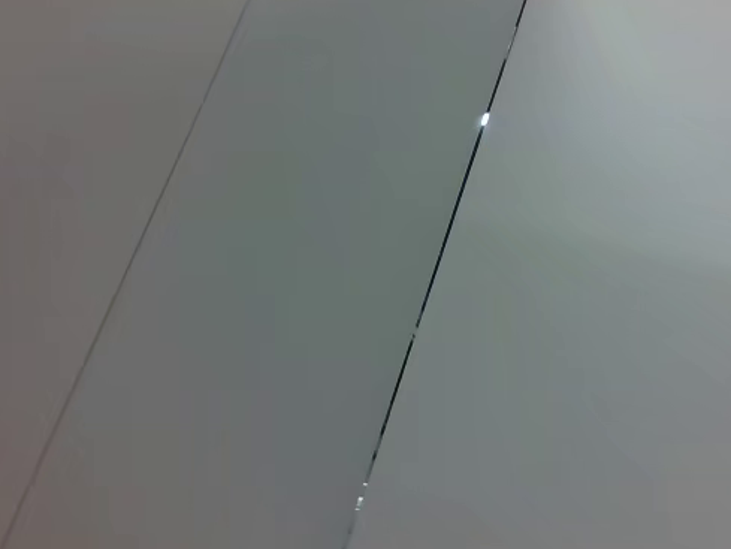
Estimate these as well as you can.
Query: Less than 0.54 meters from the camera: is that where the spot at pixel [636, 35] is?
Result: no
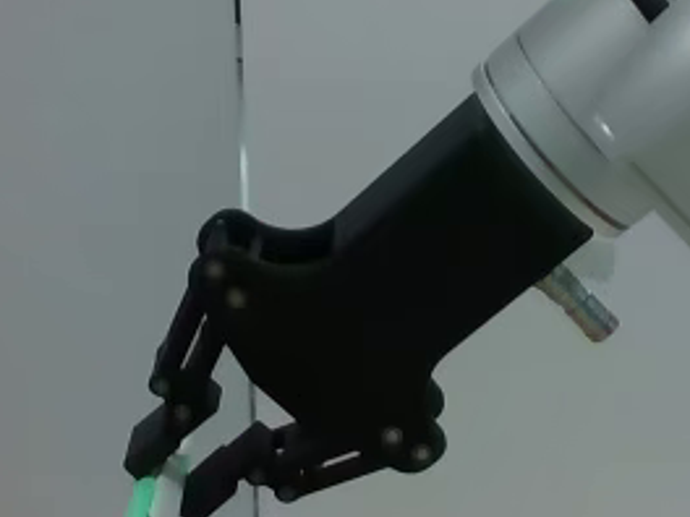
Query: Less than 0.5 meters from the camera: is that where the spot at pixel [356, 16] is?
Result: no
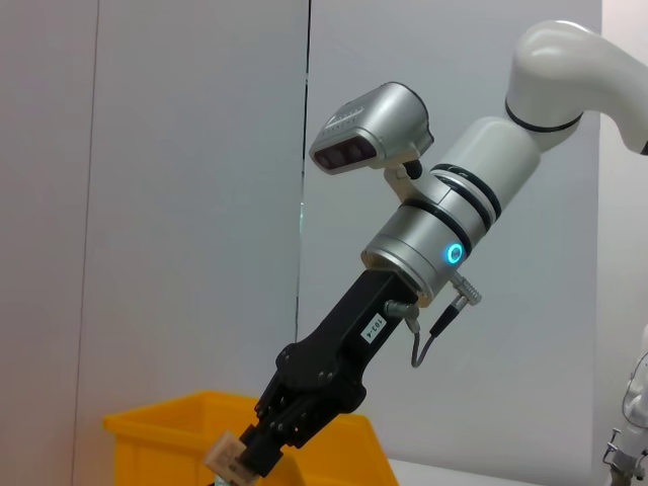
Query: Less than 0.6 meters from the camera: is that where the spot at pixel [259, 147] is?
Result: no
